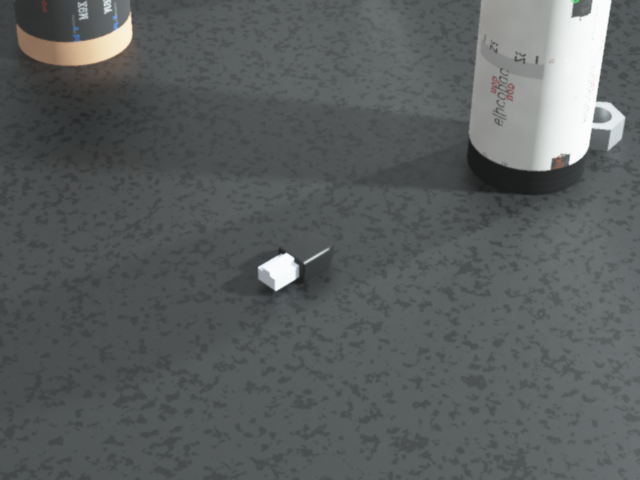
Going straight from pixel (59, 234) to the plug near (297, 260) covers 11.9cm.
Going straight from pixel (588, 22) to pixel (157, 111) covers 23.9cm.
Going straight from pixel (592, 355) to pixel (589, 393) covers 2.4cm.
